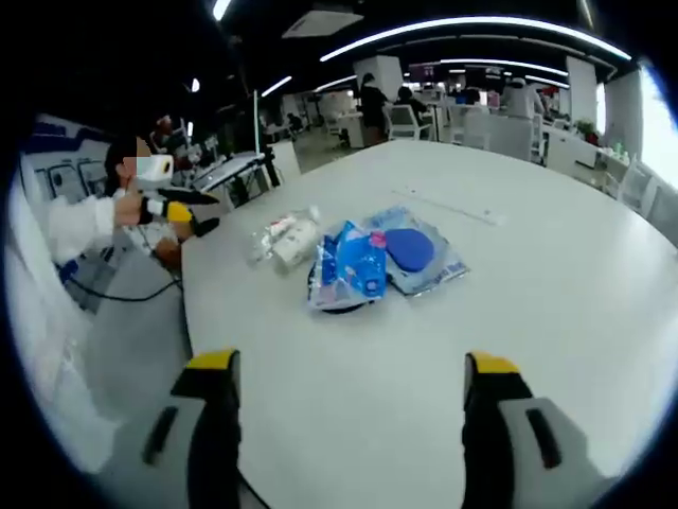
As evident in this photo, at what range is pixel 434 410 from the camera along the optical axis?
0.566 feet

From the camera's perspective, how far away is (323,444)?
16.5 cm

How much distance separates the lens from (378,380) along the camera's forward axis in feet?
0.704

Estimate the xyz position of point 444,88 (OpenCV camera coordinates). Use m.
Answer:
(1.478, -2.618, 2.473)

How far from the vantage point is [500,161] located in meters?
0.652

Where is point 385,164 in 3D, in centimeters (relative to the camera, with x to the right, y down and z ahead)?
(13.1, -33.5, 75.2)

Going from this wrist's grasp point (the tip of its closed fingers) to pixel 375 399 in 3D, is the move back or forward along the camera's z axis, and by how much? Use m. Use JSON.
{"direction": "forward", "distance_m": 0.070}

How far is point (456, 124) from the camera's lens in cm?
200.1

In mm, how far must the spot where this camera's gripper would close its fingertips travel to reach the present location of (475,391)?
72

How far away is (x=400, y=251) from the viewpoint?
0.350 metres

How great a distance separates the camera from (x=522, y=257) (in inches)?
11.63

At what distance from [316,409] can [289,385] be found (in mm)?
46

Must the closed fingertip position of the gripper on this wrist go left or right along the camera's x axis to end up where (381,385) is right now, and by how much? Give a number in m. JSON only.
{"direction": "right", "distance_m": 0.024}

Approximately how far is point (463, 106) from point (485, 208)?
2272 mm

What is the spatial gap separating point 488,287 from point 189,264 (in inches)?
26.84

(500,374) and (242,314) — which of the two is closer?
(500,374)

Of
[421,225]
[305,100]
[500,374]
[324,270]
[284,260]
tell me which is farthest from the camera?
[305,100]

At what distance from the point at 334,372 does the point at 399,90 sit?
322.2 cm

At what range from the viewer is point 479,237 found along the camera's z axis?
358 mm

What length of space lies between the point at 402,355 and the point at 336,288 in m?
0.111

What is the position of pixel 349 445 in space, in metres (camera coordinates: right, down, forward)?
(0.000, 0.186, 0.161)

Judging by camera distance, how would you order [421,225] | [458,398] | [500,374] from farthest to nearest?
[421,225]
[458,398]
[500,374]

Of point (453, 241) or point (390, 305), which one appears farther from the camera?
point (453, 241)

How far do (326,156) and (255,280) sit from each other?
4.274 metres

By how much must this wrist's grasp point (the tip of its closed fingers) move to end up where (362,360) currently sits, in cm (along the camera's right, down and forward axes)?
(0.5, 6.3, 11.0)

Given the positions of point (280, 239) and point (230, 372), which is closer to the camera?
point (230, 372)

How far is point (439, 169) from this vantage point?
0.641 metres
